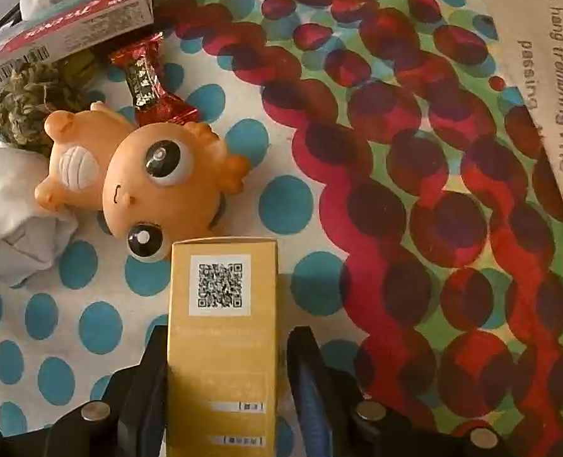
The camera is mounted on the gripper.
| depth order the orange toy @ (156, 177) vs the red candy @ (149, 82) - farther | red candy |
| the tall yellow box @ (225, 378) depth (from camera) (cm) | 9.1 |
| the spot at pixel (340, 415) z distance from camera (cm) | 7.7 |
